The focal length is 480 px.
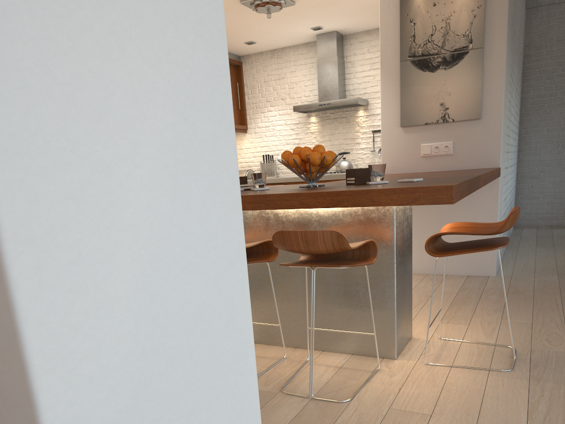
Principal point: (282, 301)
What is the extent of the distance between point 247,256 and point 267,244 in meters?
0.13

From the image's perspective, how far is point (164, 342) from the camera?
69 cm

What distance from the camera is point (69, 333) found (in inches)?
21.5

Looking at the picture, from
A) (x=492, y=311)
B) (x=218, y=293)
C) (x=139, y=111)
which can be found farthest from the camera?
(x=492, y=311)

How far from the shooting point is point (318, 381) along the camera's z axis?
2.38 m

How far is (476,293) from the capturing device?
146 inches

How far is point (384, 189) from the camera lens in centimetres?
196

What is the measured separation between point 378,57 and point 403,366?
5.68m

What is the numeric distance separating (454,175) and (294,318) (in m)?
1.25

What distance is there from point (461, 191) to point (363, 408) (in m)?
1.01

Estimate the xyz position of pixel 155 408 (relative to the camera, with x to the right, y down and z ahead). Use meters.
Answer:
(-0.18, 0.15, 0.68)

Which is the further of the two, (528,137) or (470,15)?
(528,137)

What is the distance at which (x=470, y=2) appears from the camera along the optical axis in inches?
147

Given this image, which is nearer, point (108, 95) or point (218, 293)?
point (108, 95)

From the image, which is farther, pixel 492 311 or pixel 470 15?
pixel 470 15

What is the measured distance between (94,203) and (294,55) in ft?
24.9

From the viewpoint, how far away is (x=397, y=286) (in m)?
2.50

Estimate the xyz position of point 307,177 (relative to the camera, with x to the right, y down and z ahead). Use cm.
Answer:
(14, -69, 266)

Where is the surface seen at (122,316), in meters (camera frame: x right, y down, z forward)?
(-0.20, 0.02, 0.61)

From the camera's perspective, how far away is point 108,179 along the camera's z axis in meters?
0.58

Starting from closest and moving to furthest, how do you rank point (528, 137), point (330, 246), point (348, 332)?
point (330, 246) → point (348, 332) → point (528, 137)

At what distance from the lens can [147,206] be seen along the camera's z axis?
64 cm

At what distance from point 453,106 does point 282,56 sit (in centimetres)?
421
